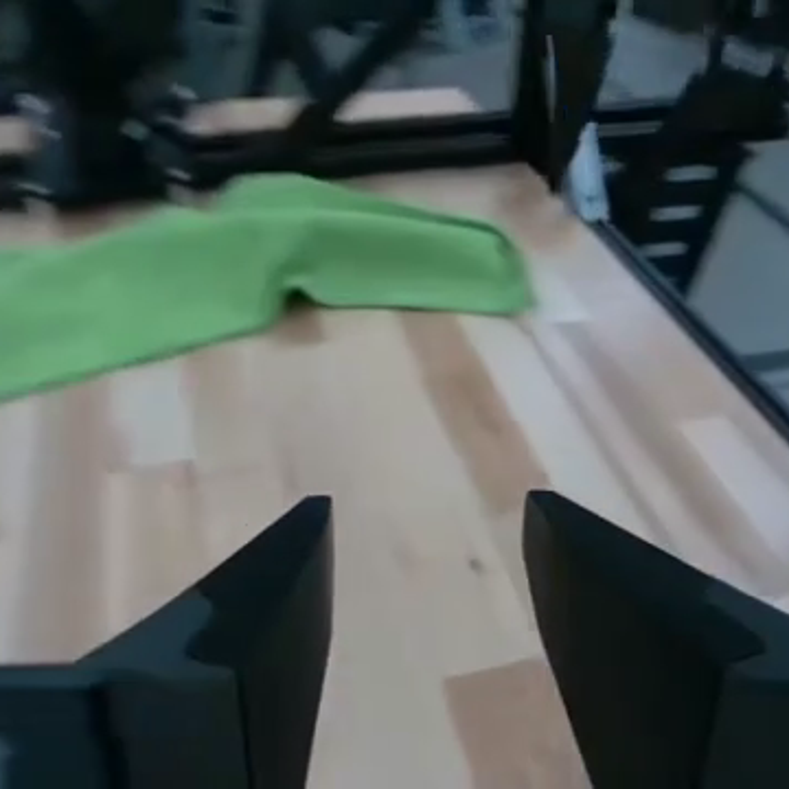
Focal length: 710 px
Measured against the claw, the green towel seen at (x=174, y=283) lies left.
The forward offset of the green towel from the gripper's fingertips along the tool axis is 36.2 centimetres.
